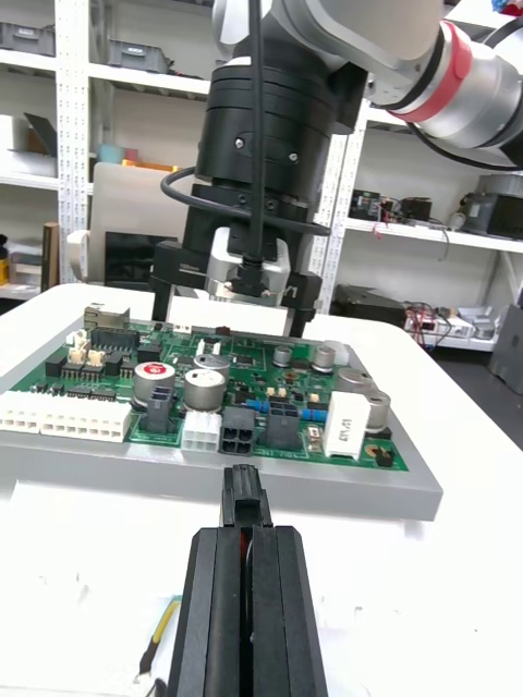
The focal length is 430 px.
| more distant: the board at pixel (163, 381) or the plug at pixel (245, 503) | board |
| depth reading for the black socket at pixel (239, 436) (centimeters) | 16 |
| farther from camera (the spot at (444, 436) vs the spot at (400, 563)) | spot at (444, 436) |
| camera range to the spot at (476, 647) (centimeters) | 26 |
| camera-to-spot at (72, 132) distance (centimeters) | 214 |
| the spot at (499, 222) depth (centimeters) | 256 |
